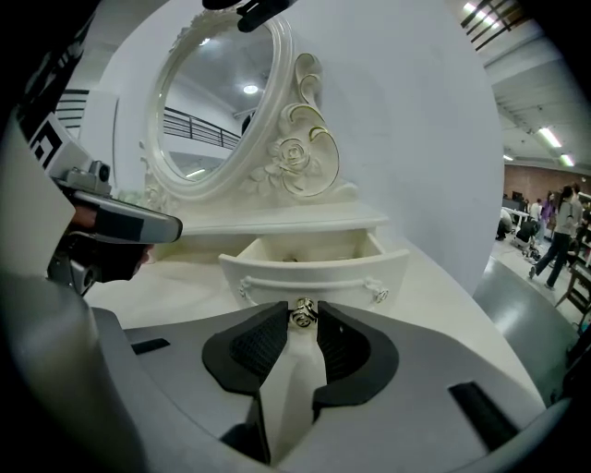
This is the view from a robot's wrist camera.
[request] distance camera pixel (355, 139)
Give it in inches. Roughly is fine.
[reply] Pixel (355, 139) lies at roughly 9 in from the camera.
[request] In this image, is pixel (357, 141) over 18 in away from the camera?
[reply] Nope
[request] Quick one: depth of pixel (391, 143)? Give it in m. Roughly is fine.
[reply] Seen from the camera, pixel (391, 143) lies at a depth of 0.21 m.
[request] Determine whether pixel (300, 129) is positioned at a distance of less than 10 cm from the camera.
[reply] Nope
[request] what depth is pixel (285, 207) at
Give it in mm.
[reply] Pixel (285, 207) has a depth from the camera of 277 mm.
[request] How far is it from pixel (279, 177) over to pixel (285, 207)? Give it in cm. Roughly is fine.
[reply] The real-world distance between pixel (279, 177) and pixel (285, 207) is approximately 6 cm.
